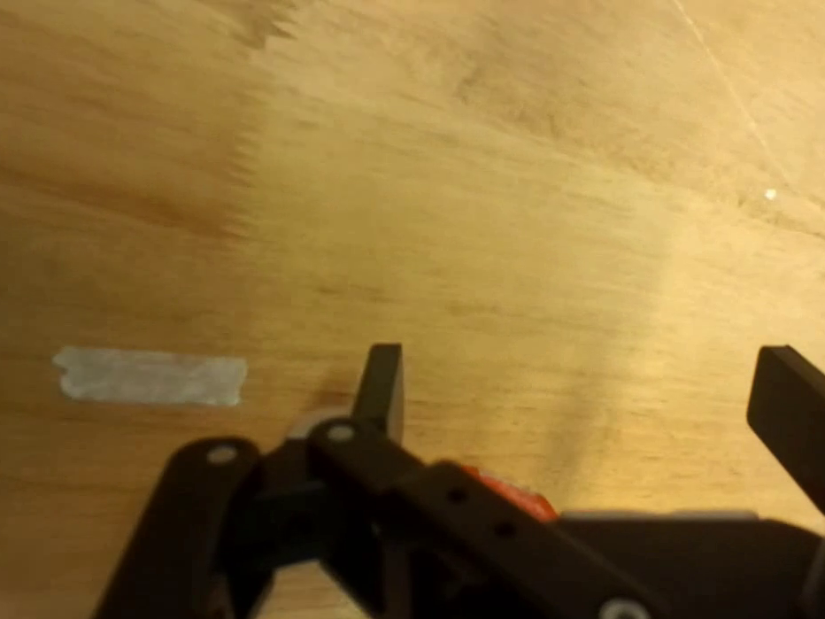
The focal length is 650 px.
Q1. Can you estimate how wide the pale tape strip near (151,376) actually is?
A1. Probably around 13 millimetres.

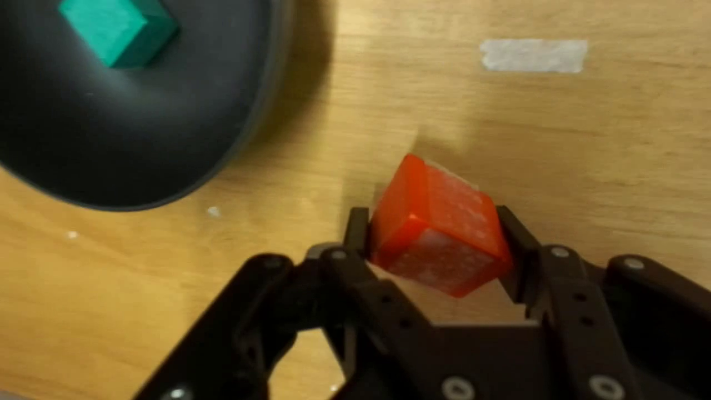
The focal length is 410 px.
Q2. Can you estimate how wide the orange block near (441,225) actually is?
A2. Probably around 51 millimetres.

